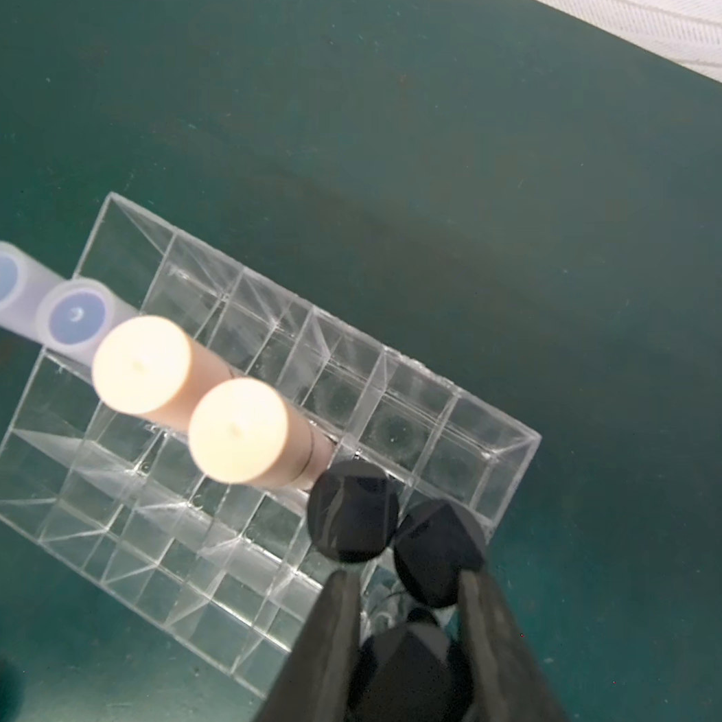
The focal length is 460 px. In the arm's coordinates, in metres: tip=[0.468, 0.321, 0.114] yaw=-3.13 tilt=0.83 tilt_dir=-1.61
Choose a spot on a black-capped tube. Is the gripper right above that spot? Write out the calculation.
Black-capped tube: at (408, 684)
Spot straight below the gripper: (390, 564)
Offset right in the image: about 0.000 m
Offset up in the image: about -0.007 m
Image right, in the arm's axes = (cos(yaw), sin(yaw)) = (cos(-3.13), sin(-3.13)) = (-1.000, -0.012)
Image up, in the arm's axes = (-sin(yaw), cos(yaw)) = (0.012, -1.000)
Move = offset right * image right + offset up * image up = 0.000 * (-1.000, -0.012) + (-0.007) * (0.012, -1.000) = (0.000, 0.007) m
Goal = tip + move = (0.468, 0.321) + (0.000, 0.007) = (0.468, 0.328) m
Length of the move = sqrt(0.000^2 + 0.007^2) = 0.007 m
Lined up (within 0.02 m)? 0.007 < 0.02, so yes
